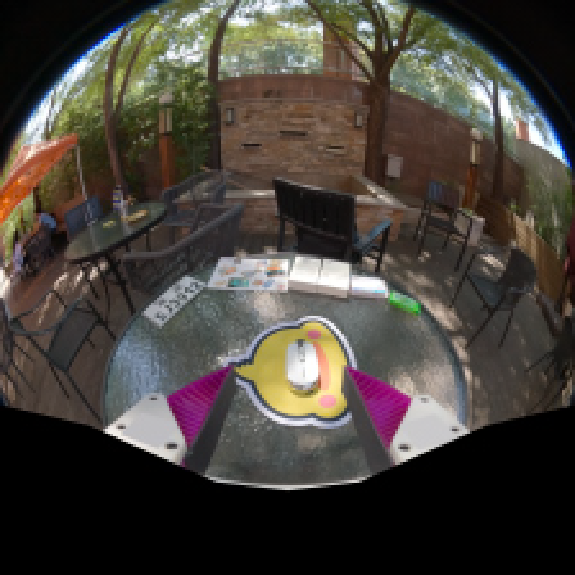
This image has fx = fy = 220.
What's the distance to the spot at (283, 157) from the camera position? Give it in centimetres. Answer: 352.9
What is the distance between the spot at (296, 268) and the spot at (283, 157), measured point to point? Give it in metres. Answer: 3.695
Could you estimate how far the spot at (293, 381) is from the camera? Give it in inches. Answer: 13.5
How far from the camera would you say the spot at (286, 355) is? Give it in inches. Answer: 16.1
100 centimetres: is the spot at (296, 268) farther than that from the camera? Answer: Nope
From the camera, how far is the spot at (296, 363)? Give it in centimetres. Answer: 37.0
